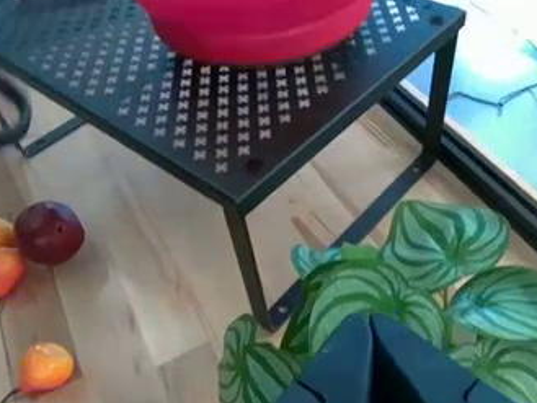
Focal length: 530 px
Prompt: In the photo, is the dark red fruit at (48, 227) further right or further left than the plant?
Response: left

Prompt: Which way, closer to the camera or farther from it, must the dark red fruit at (48, 227) be carried to arrive at the plant?
Response: closer

Prompt: Is the dark red fruit at (48, 227) broader than 20 mm? Reply YES or NO.
Response: YES

Prompt: Down or up: in the picture, where is the dark red fruit at (48, 227) compared with the plant?
Response: up

